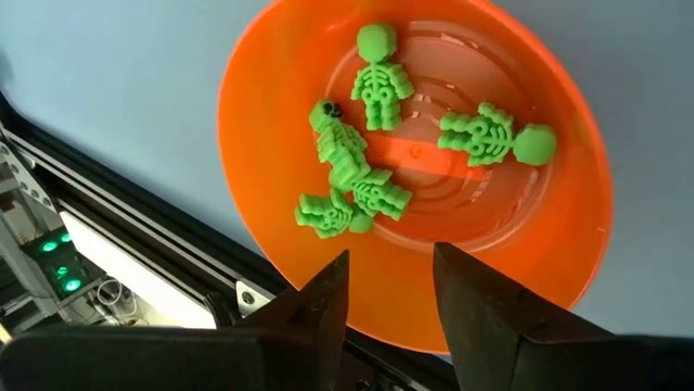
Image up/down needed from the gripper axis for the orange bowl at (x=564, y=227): Up
